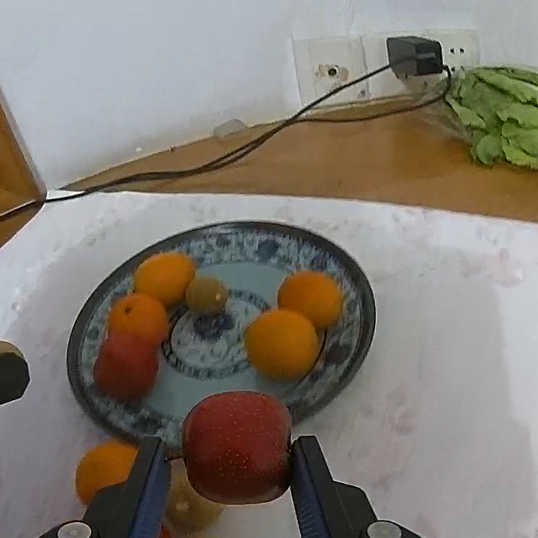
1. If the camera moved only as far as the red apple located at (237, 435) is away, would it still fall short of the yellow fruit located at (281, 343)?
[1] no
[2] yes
2
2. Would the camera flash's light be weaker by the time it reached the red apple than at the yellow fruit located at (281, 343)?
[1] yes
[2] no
2
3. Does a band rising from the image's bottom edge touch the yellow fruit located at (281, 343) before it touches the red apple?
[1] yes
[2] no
2
